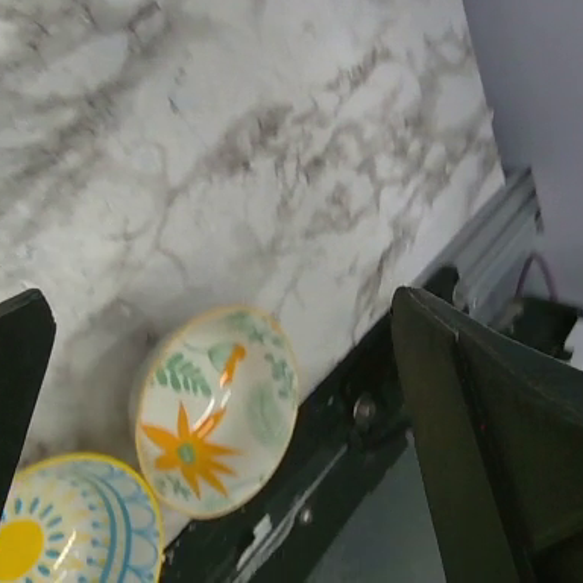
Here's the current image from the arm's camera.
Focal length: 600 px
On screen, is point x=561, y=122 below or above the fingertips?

Above.

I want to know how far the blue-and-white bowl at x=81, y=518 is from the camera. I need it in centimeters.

33.4 cm.

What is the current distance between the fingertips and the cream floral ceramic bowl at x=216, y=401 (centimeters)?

27.0 cm.

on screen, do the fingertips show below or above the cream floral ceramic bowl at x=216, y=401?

Above.

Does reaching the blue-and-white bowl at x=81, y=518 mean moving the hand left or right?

Left.

